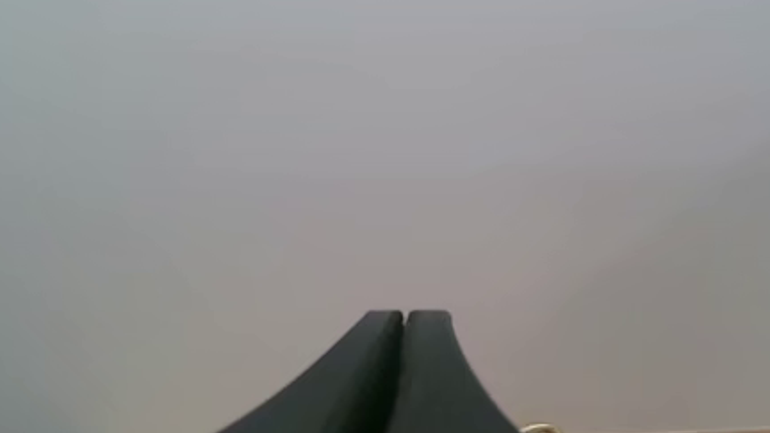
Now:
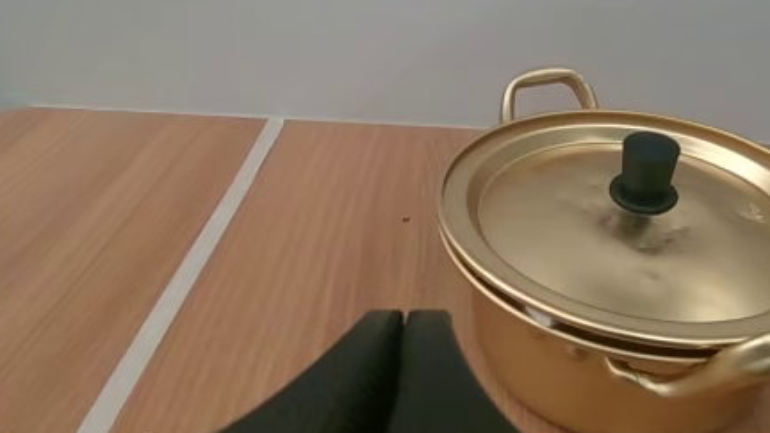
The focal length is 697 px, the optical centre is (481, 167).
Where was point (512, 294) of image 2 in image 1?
out of view
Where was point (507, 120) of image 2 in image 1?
out of view
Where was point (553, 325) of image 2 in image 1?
out of view
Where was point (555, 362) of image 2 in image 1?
out of view
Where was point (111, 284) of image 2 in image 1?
out of view
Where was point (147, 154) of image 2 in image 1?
out of view
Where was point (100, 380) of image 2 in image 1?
out of view
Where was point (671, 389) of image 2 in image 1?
out of view
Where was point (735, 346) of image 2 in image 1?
out of view
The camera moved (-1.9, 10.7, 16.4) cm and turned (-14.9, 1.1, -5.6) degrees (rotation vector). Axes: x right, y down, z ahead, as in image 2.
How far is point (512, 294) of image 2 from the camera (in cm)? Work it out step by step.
Same point in image 1: out of view, so can't triangulate
Depth by eye: about 23.8 cm
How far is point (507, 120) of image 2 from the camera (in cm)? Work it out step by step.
Same point in image 1: out of view, so can't triangulate
Depth by eye: about 35.6 cm
